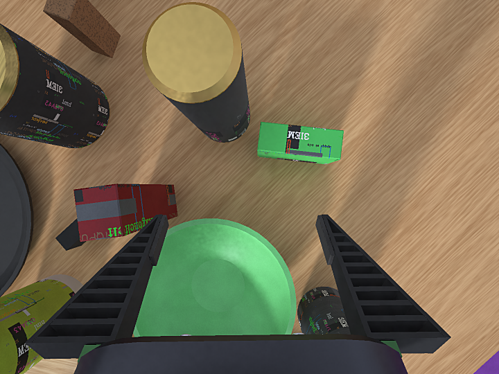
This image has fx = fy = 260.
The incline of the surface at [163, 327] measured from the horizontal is 45°.
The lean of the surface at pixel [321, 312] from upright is 0°.
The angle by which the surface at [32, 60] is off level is 90°.
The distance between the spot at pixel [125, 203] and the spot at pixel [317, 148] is 5.9 inches.
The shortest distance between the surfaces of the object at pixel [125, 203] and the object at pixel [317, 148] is 3.6 inches.
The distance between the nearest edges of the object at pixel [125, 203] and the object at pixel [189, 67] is 2.4 inches.
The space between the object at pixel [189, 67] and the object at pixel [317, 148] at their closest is 0.5 inches.
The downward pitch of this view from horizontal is 88°.
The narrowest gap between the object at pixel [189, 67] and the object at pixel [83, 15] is 4.2 inches.
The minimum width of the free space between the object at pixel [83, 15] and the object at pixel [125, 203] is 5.5 inches.
